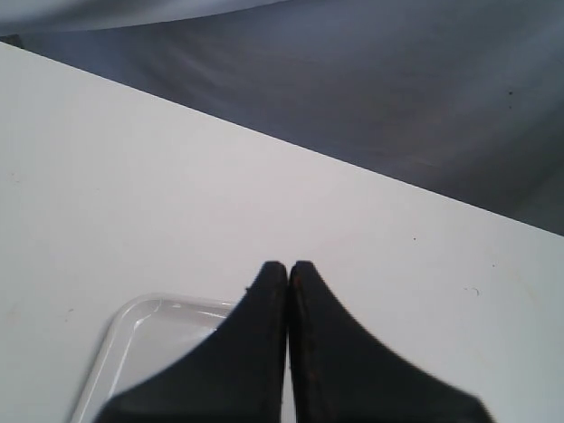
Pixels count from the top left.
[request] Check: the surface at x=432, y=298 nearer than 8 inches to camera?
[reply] Nope
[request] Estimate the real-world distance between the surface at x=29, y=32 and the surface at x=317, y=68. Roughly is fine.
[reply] 31 inches
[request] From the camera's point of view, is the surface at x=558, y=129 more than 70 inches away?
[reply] Nope
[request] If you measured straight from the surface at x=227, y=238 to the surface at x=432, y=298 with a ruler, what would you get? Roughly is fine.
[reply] 8 inches
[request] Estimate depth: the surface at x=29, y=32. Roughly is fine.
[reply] 47 inches
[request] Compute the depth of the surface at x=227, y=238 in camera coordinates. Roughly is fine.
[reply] 17 inches
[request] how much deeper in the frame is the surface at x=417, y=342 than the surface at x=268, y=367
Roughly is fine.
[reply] 13 inches
